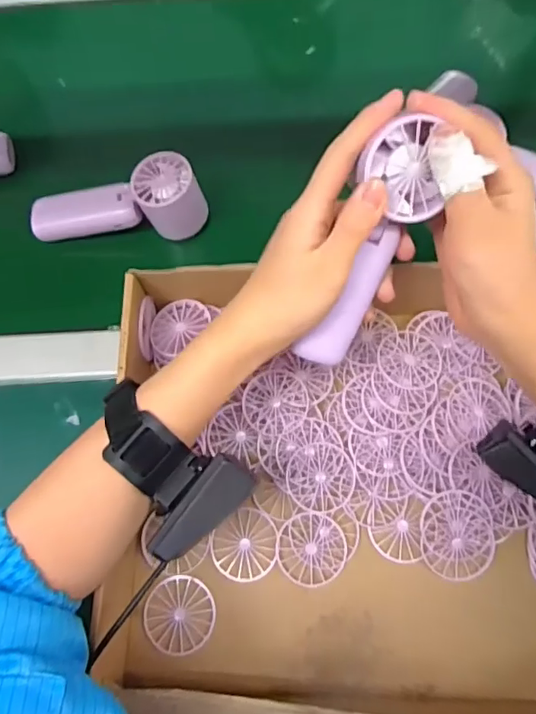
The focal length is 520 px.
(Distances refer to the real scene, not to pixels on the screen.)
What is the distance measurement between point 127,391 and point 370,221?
172 mm

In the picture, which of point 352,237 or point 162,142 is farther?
point 162,142

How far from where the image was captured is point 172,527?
0.29 m

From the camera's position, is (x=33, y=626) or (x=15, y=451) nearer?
(x=33, y=626)

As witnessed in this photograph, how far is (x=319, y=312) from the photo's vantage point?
0.30 metres

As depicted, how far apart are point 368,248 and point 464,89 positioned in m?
0.31

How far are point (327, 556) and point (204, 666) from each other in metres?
0.11

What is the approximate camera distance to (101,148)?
113.8 centimetres

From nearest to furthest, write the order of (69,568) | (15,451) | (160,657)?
1. (69,568)
2. (160,657)
3. (15,451)

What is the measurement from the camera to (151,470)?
11.17 inches

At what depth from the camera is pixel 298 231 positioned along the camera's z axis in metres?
0.29

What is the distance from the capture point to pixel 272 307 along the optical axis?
0.30 metres

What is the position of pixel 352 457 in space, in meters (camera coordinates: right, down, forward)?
(0.064, 0.075, 0.391)

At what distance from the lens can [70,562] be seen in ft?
0.90

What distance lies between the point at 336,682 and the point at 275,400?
0.20 metres

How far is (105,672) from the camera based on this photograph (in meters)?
0.35

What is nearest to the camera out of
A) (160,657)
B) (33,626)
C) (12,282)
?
(33,626)

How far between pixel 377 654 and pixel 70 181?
1.10 meters

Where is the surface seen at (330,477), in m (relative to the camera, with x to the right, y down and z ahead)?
(0.047, 0.091, 0.389)

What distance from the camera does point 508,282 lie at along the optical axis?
0.899ft

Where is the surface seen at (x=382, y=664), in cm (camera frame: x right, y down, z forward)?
(7.8, 20.9, 35.3)

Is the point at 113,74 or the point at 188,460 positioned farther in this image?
the point at 113,74

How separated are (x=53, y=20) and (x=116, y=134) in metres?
0.23
